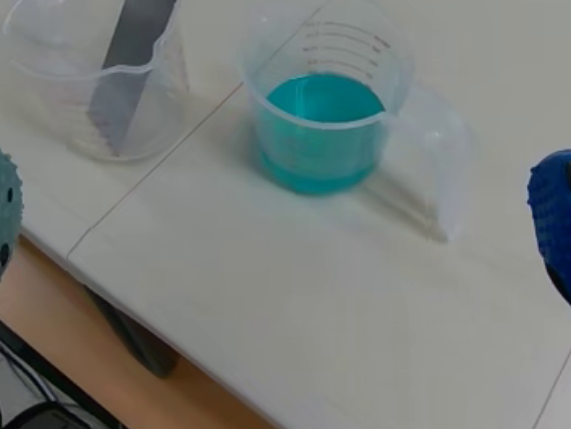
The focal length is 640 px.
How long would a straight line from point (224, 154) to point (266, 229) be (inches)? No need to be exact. 2 inches
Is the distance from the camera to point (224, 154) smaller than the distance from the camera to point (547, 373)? nope
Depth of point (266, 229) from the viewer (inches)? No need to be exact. 15 inches
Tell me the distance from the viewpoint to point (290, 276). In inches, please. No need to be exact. 14 inches
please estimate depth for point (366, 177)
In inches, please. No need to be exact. 15 inches
